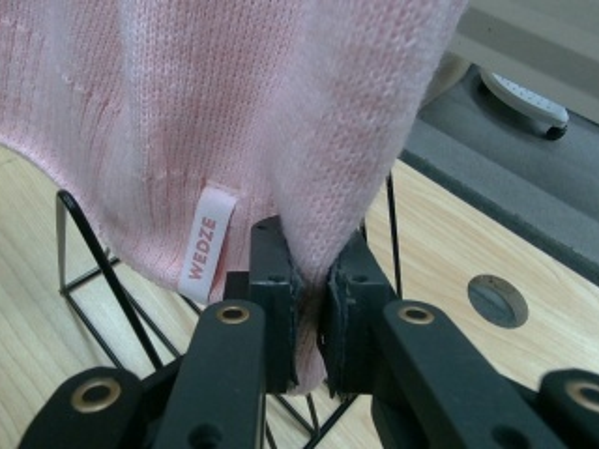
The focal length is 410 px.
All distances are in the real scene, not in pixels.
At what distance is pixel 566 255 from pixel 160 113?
1397 millimetres

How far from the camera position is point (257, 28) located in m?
0.10

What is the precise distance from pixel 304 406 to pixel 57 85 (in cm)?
22.4

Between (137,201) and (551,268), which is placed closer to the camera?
(137,201)

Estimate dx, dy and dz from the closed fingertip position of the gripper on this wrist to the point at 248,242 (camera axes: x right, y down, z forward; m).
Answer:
(-0.016, -0.001, 0.018)

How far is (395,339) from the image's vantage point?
0.07 m

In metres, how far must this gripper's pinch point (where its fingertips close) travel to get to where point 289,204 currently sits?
0.02

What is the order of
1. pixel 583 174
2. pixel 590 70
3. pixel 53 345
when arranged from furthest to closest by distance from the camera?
pixel 583 174, pixel 590 70, pixel 53 345

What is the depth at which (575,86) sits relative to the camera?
1.12 metres

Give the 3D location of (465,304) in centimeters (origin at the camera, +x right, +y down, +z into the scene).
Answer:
(13.1, 6.3, 33.5)

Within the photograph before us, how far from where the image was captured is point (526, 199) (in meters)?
1.38

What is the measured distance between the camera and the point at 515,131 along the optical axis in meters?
1.63

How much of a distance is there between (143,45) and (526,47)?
130.4 centimetres

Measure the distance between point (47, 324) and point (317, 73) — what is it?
26.8 cm

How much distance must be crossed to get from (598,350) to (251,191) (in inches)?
13.27

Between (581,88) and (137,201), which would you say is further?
(581,88)

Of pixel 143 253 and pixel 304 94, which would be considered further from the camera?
pixel 143 253

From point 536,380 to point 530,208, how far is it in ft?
3.93

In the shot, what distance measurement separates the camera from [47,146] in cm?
14.6

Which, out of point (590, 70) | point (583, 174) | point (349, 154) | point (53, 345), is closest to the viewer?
point (349, 154)

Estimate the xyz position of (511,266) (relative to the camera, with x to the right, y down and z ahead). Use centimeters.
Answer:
(18.5, 3.7, 37.0)

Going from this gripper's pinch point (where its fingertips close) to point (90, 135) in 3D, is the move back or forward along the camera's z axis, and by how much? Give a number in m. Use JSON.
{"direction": "forward", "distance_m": 0.020}

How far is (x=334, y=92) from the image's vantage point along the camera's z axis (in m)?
0.07

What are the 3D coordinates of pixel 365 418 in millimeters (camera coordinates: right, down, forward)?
(42, 123, 262)

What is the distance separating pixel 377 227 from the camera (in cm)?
37.2

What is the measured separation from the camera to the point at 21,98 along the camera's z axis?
13.5 centimetres

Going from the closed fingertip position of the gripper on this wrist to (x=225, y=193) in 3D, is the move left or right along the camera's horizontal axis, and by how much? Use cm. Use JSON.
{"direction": "left", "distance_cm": 2.4}
